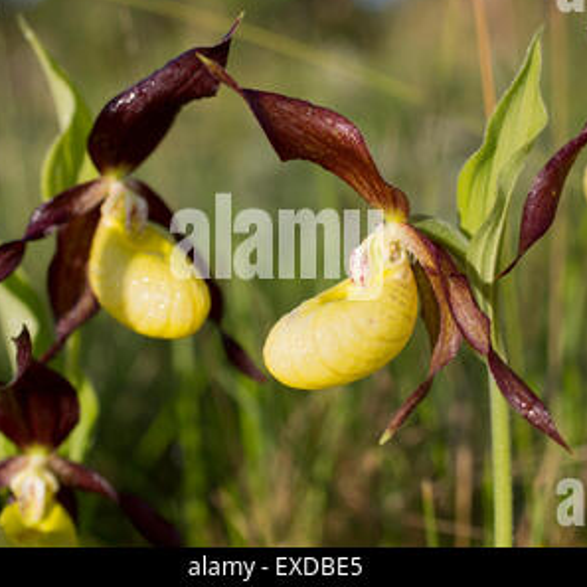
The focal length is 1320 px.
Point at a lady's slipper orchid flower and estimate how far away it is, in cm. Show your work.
Position in the image: (376, 275)
Endpoints: (202, 58), (562, 445)
Span in the image = √((562 - 202)² + (445 - 58)²) = 529 px
True span ≈ 9.7 cm
Depth = focal length × true span / span in the image = 1320 × 9.7 / 529 = 24.2 cm
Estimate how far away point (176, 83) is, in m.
0.256
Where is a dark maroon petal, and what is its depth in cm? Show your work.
Position in the image: (479, 331)
Endpoints: (410, 226), (568, 449)
Span in the image = √((568 - 410)² + (449 - 226)²) = 273 px
True span ≈ 4.9 cm
Depth = focal length × true span / span in the image = 1320 × 4.9 / 273 = 23.7 cm
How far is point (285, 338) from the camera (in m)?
0.245
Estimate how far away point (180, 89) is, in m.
0.258
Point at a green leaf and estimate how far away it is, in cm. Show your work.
Position in the image: (501, 163)
Endpoints: (471, 265), (540, 32)
Span in the image = √((540 - 471)² + (265 - 32)²) = 243 px
True span ≈ 4.2 cm
Depth = focal length × true span / span in the image = 1320 × 4.2 / 243 = 22.8 cm
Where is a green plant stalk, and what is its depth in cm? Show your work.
Position in the image: (499, 443)
Endpoints: (491, 285), (504, 546)
Span in the image = √((504 - 491)² + (546 - 285)²) = 261 px
True span ≈ 4.7 cm
Depth = focal length × true span / span in the image = 1320 × 4.7 / 261 = 23.8 cm
